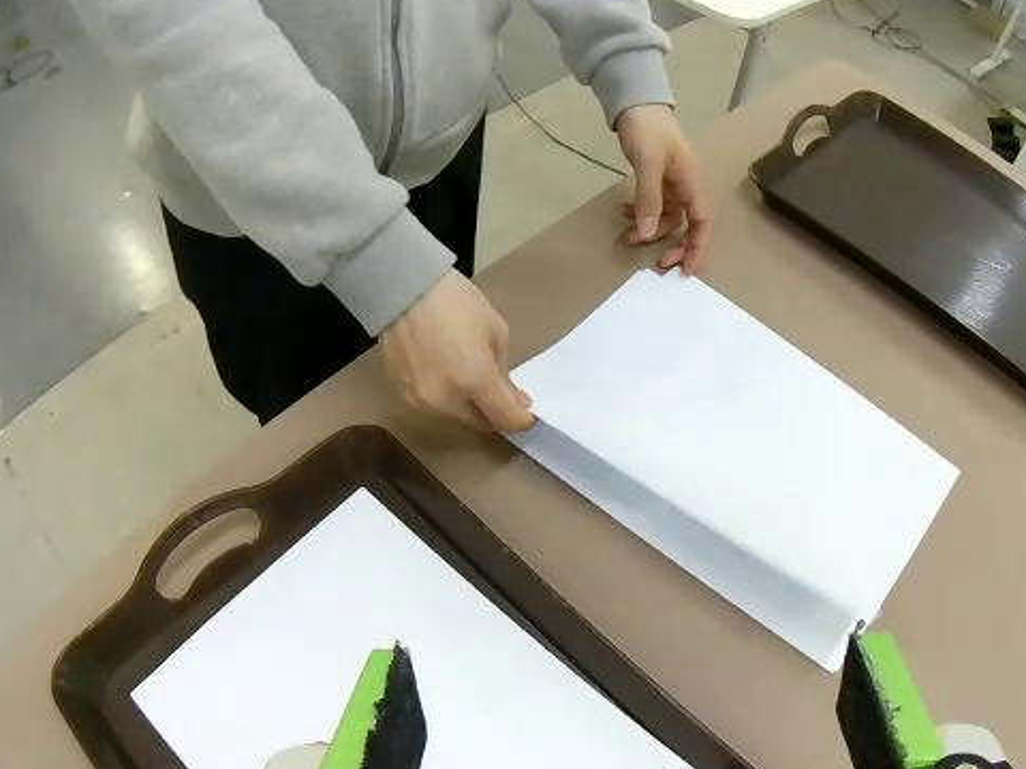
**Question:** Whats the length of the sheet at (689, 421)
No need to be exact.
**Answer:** Around 31 centimeters, longest side.

